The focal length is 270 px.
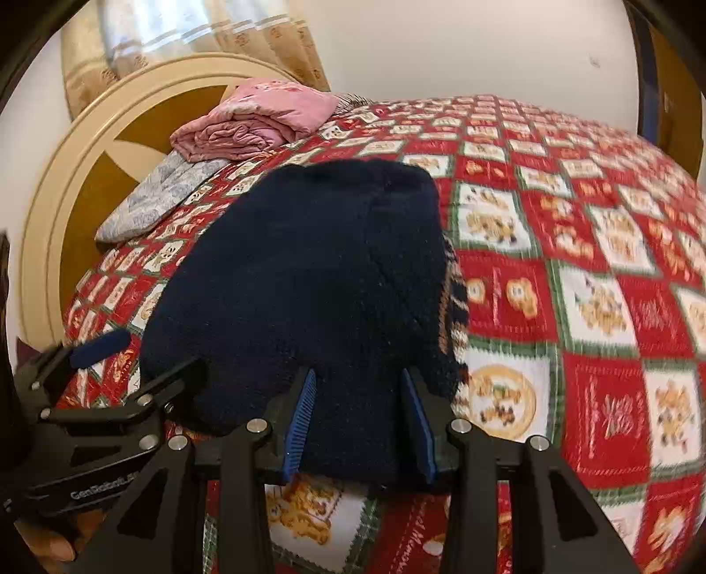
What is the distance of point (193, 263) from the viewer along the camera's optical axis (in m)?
0.175

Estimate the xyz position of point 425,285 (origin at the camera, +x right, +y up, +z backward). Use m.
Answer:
(0.030, 0.008, -0.114)

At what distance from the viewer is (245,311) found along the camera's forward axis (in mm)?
132

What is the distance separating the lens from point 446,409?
8.2cm

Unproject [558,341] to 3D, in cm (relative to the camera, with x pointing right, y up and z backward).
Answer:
(13.6, -2.5, -14.4)

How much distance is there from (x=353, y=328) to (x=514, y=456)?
7.9 centimetres

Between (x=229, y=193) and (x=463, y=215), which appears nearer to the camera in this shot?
(x=463, y=215)

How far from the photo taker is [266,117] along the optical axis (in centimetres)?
63.6

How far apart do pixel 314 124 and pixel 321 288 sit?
81.1 cm

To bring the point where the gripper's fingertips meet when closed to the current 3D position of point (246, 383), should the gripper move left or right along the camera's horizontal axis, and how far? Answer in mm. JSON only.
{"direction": "left", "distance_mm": 52}

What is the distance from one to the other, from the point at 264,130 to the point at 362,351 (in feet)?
2.677

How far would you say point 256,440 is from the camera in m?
0.066

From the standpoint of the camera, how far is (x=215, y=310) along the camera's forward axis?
0.450ft

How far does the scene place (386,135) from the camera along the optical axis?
0.533 m

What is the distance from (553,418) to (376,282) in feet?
0.419

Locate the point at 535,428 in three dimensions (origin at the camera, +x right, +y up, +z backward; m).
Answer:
(0.099, -0.069, -0.114)

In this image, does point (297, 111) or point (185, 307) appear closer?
point (185, 307)

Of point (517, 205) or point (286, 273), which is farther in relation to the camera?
point (517, 205)

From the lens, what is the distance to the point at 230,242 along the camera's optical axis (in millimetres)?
180

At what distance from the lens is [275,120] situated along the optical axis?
644 mm

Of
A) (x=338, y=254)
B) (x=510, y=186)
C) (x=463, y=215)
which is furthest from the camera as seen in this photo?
(x=510, y=186)

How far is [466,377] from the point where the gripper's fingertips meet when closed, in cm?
6.5

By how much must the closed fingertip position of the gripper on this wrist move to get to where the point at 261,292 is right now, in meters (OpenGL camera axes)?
(-0.051, 0.043, -0.007)

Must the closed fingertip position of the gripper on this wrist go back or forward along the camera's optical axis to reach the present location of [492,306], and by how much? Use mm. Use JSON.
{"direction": "forward", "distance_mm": 45}

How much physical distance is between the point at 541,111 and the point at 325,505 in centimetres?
128.9

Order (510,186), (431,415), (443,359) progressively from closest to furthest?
(431,415), (443,359), (510,186)

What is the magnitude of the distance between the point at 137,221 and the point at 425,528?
762 mm
